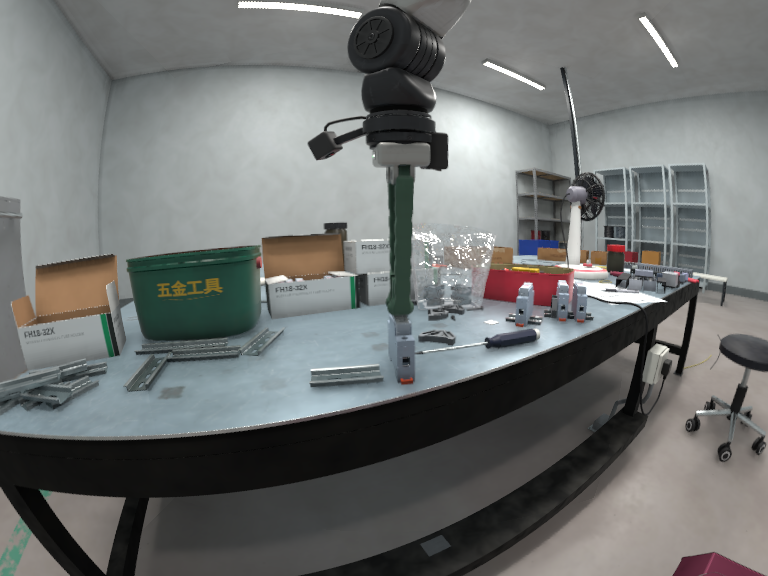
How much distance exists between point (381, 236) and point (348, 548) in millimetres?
3824

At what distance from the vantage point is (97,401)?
0.216 meters

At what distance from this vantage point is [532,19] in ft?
6.922

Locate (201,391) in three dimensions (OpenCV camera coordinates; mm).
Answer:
(-191, 108, 274)

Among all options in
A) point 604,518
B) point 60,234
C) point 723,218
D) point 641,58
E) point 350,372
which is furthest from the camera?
point 723,218

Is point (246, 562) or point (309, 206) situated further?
point (309, 206)

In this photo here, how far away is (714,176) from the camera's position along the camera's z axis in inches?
96.39

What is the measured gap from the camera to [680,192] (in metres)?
3.045

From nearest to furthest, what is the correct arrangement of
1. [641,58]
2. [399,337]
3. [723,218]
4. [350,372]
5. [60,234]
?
[399,337]
[350,372]
[60,234]
[641,58]
[723,218]

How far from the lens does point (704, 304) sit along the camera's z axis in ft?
7.015

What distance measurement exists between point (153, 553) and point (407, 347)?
2.564 ft

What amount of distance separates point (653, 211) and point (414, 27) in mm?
5563

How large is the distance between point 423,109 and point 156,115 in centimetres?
418.1

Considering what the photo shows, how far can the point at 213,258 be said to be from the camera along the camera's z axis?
410 mm

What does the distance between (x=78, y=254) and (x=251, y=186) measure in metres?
2.213

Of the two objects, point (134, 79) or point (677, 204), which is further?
point (677, 204)

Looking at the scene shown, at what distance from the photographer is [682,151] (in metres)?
2.858

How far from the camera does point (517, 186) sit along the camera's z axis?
4.970 m

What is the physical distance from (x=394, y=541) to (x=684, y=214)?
5.467 m

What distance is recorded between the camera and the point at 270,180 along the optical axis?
3.422m

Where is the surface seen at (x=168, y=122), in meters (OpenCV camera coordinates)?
(-2.609, -2.004, 2.749)

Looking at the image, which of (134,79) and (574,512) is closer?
(574,512)

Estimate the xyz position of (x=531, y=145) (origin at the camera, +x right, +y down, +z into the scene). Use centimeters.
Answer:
(283.8, -274.2, 508.2)
